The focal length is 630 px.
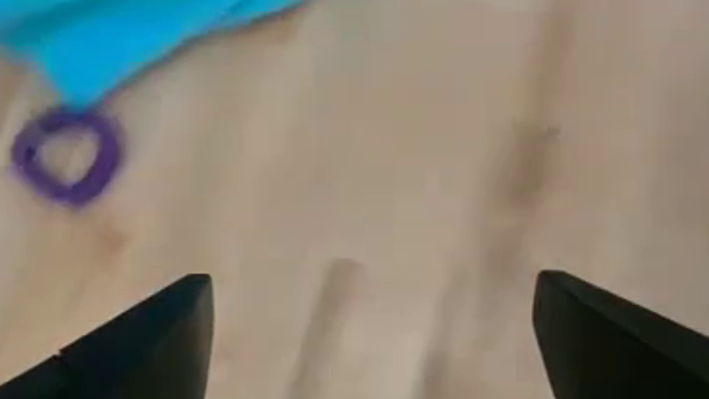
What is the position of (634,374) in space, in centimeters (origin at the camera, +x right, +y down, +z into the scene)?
(3.5, 2.2, 7.9)

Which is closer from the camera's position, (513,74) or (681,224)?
(681,224)

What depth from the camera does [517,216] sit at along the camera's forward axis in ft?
0.711

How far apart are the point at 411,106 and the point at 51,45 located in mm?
157

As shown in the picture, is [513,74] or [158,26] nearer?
[513,74]

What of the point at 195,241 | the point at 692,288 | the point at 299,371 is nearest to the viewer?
the point at 692,288

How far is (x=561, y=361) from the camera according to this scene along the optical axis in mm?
98

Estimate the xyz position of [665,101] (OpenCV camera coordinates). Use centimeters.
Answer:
(10.5, -3.3, 21.5)

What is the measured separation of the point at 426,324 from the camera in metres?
0.215

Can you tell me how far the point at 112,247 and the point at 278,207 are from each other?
0.074 meters

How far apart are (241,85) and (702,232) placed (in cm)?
17.8

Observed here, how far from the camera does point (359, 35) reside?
253mm

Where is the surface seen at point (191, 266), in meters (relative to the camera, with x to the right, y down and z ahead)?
(-0.064, 0.026, 0.244)

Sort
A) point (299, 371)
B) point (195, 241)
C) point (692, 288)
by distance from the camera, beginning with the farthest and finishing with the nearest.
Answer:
point (195, 241)
point (299, 371)
point (692, 288)

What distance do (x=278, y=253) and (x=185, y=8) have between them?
10.7 centimetres

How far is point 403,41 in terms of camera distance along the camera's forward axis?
0.247 m

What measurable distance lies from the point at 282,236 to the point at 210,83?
77 millimetres

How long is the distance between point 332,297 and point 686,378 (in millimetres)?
163

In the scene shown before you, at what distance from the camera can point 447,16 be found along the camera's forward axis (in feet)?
0.805

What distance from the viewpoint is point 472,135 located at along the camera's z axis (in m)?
0.229

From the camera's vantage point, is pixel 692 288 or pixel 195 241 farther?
pixel 195 241

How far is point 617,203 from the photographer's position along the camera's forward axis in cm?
21.0

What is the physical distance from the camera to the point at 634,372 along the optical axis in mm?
79
